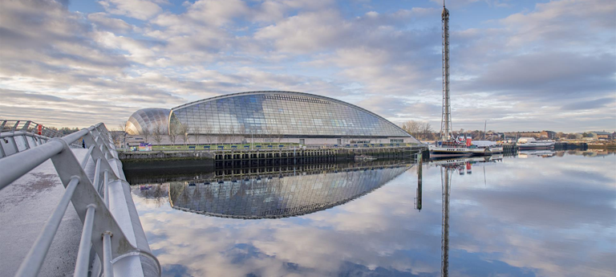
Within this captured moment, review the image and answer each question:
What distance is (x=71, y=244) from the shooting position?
2611 millimetres

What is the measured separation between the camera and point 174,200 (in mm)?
19672

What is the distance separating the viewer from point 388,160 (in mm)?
55156

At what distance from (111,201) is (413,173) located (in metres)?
34.4

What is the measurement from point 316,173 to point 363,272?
2598cm

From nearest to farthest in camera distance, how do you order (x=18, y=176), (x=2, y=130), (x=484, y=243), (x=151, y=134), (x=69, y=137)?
1. (x=18, y=176)
2. (x=69, y=137)
3. (x=484, y=243)
4. (x=2, y=130)
5. (x=151, y=134)

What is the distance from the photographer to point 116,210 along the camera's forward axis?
2.88m

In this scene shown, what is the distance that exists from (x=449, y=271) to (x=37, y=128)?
3130 cm

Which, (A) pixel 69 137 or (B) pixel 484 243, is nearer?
(A) pixel 69 137

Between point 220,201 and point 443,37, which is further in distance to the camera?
point 443,37

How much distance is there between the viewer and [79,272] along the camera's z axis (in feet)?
4.25

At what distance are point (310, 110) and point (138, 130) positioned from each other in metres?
33.7

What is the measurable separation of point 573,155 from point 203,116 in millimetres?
76433

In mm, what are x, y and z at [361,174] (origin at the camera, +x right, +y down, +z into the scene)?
(5345, 3617, 33906)

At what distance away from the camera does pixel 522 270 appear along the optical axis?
9789mm

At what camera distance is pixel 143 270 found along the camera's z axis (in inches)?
87.8

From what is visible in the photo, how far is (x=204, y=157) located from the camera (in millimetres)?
38406

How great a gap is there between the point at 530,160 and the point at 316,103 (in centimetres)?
4100

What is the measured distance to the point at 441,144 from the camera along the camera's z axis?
6272cm

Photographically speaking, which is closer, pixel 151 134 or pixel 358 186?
pixel 358 186

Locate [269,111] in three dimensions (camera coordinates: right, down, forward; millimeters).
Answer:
(-7629, -5461, 67750)

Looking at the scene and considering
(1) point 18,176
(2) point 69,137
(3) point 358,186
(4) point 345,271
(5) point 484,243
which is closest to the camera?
(1) point 18,176

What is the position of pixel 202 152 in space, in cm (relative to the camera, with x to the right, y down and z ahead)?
(-1202, 155, 3856)
